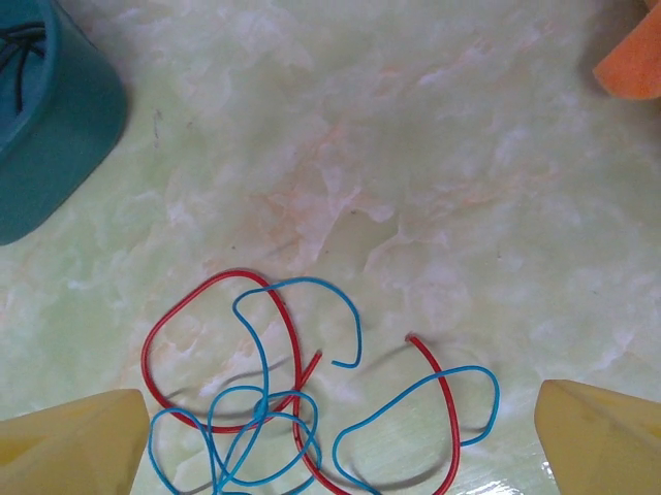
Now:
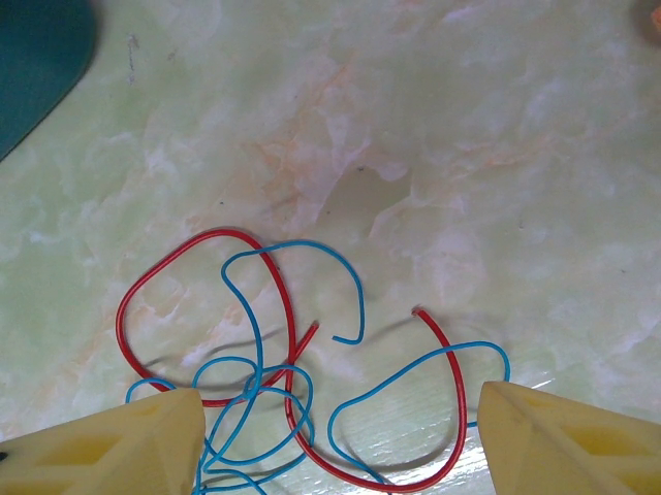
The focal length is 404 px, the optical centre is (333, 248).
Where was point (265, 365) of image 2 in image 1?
[272, 391]
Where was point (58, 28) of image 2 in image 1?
[98, 109]
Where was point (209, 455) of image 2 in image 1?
[224, 477]
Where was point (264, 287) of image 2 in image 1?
[272, 320]
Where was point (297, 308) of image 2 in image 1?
[302, 339]
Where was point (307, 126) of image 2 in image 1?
[305, 177]
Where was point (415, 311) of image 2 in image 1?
[408, 338]
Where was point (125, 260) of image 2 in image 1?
[150, 301]
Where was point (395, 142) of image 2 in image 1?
[382, 188]
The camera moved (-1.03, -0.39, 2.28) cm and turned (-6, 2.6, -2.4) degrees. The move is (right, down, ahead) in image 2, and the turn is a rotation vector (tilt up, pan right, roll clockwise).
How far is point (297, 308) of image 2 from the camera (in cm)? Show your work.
Match in image 1: (302, 339)
Lens distortion: small
With the camera's turn undone = (302, 339) rotated by (6, -2.6, 2.4) degrees = (281, 294)
Parallax in x = 281 - 297 = -16 px
Pixels from centre = 281 - 333 = -52 px
Depth = (focal length * move right - pixels from centre * move ahead) / parallax = (404 * (-1.03) - (-52) * 2.28) / (-16) = (-416.12 - (-118.56)) / (-16) = -297.56 / (-16) = 18.6 cm
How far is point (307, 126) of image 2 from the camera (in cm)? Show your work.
Match in image 1: (305, 177)
Lens distortion: small
With the camera's turn undone = (305, 177) rotated by (6, -2.6, 2.4) degrees = (290, 130)
Parallax in x = 290 - 307 = -17 px
Pixels from centre = 290 - 333 = -43 px
Depth = (focal length * move right - pixels from centre * move ahead) / parallax = (404 * (-1.03) - (-43) * 2.28) / (-17) = (-416.12 - (-98.04)) / (-17) = -318.08 / (-17) = 18.7 cm
